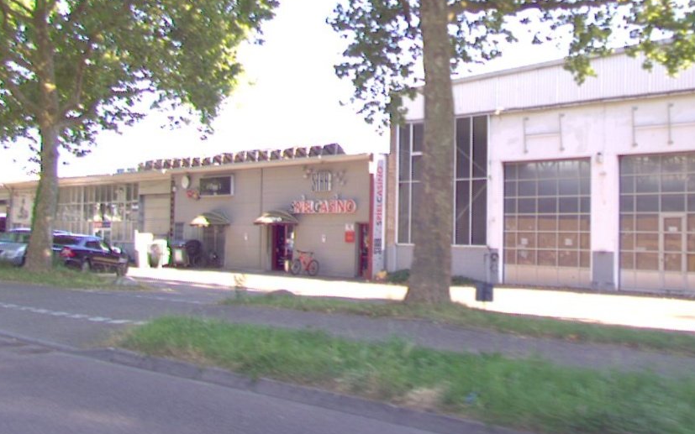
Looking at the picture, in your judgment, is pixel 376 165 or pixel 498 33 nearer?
pixel 498 33

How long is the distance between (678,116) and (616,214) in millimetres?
3788

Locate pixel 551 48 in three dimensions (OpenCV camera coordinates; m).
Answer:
(7.23, -5.81, 28.91)

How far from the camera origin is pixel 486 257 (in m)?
13.5

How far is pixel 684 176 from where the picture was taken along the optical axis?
25.5 meters

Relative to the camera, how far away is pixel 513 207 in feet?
101

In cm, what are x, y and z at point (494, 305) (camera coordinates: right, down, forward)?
(184, 108, 1033)

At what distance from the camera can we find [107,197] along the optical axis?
61.7 meters

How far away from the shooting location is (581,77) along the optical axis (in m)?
28.0

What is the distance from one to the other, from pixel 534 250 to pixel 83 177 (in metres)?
36.3

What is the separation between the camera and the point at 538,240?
29.8 metres

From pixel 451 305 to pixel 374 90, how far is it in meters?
10.3

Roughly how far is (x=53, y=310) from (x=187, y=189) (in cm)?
3482

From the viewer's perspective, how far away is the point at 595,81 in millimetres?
27631

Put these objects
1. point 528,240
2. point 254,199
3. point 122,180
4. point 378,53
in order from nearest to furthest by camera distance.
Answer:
point 378,53 → point 528,240 → point 254,199 → point 122,180

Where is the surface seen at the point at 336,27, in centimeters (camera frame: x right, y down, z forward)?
(-19, -392, 1790)

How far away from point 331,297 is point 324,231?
26.3 metres

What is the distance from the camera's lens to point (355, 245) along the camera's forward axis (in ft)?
121

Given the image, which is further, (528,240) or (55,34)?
(528,240)

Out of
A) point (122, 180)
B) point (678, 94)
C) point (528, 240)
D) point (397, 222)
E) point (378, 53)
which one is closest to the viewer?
point (378, 53)

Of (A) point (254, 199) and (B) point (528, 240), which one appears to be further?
(A) point (254, 199)

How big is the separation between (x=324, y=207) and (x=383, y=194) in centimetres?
396

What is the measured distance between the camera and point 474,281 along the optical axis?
12666 millimetres
